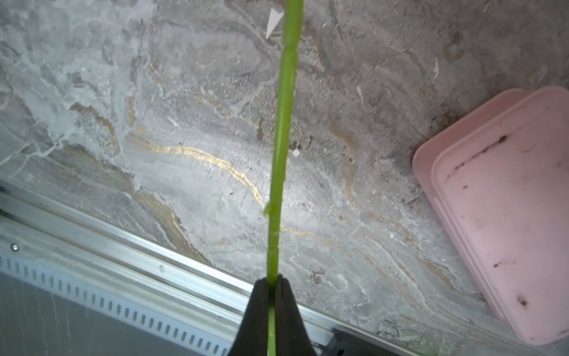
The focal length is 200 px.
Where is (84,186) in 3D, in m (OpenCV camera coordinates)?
(-0.194, 0.010, 0.205)

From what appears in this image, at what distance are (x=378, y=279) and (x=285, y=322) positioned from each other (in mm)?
186

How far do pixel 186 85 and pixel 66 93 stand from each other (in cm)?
11.3

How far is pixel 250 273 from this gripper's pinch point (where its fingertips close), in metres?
0.135

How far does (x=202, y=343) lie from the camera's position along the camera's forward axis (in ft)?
0.842

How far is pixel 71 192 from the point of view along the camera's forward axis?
0.685 feet

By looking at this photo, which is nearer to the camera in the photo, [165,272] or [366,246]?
[366,246]

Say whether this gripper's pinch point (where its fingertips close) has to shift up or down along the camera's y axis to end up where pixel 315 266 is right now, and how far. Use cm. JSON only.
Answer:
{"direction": "down", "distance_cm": 3.9}

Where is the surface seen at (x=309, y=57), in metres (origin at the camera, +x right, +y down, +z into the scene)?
(0.029, -0.086, 0.155)

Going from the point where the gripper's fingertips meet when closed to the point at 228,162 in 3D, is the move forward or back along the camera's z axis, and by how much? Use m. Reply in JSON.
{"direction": "forward", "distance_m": 0.089}

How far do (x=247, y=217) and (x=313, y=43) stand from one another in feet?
0.499

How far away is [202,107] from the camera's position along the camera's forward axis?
17.2cm

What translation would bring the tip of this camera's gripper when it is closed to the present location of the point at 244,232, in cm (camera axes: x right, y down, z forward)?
(-3.1, 0.4, 10.9)

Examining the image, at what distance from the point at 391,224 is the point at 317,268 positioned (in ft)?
0.277

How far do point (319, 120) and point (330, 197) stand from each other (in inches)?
2.65

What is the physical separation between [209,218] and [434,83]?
223 millimetres

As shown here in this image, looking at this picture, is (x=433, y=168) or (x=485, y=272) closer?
(x=433, y=168)

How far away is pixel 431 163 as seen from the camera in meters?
0.146

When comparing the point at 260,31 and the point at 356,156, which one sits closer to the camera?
the point at 260,31

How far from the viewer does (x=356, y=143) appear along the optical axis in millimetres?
170

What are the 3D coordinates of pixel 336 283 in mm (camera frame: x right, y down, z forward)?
(68, 109, 214)

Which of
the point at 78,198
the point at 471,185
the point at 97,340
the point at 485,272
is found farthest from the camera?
the point at 97,340

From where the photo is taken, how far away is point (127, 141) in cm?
18.7

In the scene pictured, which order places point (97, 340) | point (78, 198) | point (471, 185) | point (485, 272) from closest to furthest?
point (471, 185)
point (485, 272)
point (78, 198)
point (97, 340)

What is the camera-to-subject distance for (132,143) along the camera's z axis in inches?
7.37

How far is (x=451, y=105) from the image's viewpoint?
6.15 inches

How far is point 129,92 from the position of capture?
174mm
